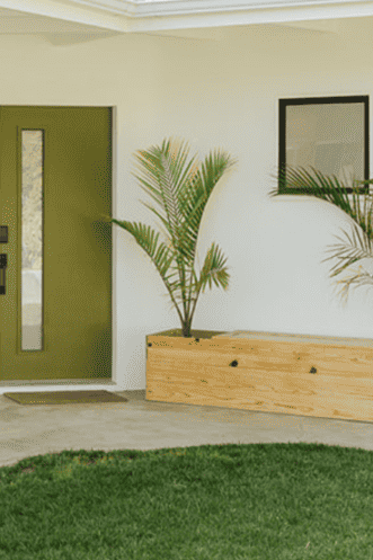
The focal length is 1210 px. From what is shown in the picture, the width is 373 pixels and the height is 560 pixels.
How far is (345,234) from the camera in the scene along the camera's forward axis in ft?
27.8

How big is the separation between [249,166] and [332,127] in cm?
68

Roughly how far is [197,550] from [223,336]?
355 cm

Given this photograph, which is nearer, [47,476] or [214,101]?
[47,476]

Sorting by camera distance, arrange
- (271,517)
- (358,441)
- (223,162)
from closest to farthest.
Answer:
(271,517)
(358,441)
(223,162)

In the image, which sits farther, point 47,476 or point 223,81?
point 223,81

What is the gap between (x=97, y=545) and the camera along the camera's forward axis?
4.93m

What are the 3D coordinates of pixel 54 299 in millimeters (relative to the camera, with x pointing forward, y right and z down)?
(8991, -983, 142)

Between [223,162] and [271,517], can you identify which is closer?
[271,517]

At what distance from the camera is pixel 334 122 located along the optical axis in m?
8.47

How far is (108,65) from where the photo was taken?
8.87m

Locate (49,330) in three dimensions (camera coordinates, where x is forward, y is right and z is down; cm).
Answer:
(902, -103, 38)

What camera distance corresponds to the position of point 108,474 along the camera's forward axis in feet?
20.1

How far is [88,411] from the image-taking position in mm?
8008

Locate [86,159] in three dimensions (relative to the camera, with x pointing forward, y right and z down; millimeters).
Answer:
(9017, -752, -905)

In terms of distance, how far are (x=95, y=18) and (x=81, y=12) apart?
19 cm

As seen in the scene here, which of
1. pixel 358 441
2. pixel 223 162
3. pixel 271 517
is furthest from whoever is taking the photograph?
pixel 223 162

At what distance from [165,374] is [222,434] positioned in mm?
1269

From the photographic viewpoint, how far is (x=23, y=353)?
900 cm

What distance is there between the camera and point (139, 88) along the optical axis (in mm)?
9000

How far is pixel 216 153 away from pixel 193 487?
3.53 m

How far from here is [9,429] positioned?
24.1 feet

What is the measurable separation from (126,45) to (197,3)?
1395 millimetres
